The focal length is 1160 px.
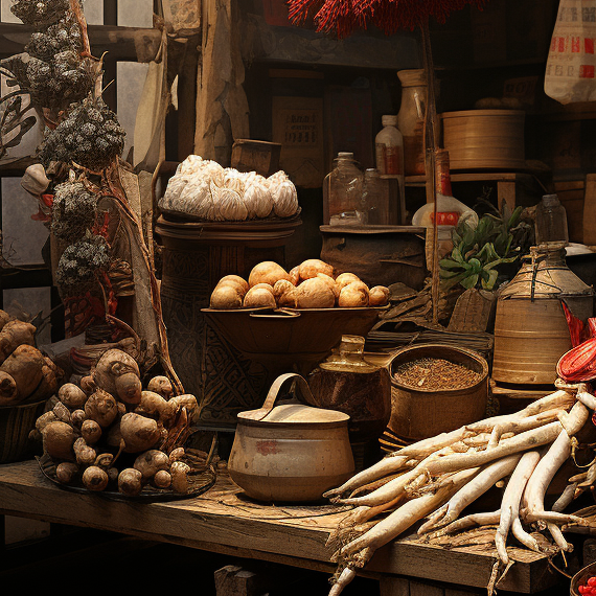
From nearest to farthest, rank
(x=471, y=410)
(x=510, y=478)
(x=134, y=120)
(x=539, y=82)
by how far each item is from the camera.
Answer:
(x=510, y=478), (x=471, y=410), (x=134, y=120), (x=539, y=82)

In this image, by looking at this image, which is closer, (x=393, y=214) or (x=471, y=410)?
(x=471, y=410)

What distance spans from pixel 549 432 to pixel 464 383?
465 mm

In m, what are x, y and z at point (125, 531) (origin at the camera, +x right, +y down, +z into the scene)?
(-0.46, 0.62, 3.16)

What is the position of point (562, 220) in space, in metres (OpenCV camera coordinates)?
(1.34, -0.40, 5.84)

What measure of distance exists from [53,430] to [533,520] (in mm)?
1281

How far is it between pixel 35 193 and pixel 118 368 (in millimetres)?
1352

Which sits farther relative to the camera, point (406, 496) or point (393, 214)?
point (393, 214)

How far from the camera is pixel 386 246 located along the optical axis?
514 centimetres

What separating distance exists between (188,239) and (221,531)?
0.99 metres

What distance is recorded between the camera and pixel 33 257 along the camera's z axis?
4.78 m

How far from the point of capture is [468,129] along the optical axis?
592 cm

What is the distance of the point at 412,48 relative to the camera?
6043mm

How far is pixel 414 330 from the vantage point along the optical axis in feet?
15.5

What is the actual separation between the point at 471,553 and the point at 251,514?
62 centimetres

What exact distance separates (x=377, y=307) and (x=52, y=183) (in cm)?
155

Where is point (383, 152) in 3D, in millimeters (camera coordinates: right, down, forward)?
(433, -742, 5900)

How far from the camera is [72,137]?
3.33 metres

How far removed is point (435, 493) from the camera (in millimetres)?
2764

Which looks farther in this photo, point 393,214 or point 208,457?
point 393,214

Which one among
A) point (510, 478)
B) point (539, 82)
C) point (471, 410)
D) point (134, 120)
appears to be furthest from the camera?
point (539, 82)

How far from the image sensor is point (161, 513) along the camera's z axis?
307 cm

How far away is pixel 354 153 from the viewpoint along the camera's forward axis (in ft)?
19.8
